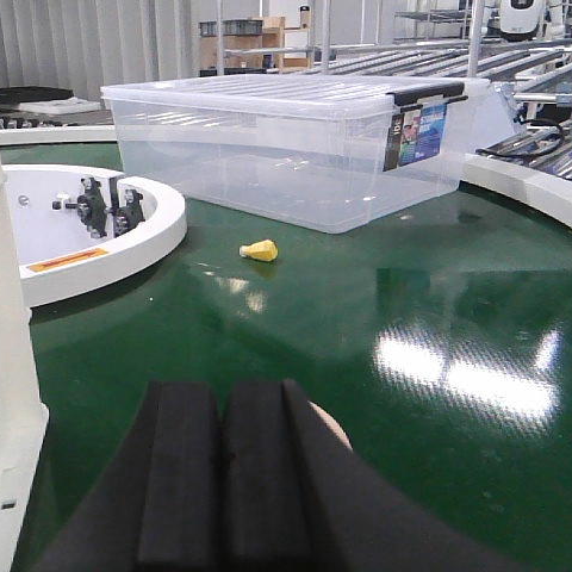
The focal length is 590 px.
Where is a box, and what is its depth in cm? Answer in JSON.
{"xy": [298, 149], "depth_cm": 79.3}
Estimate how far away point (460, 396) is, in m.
0.441
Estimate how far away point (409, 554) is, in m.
0.068
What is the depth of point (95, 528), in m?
0.078
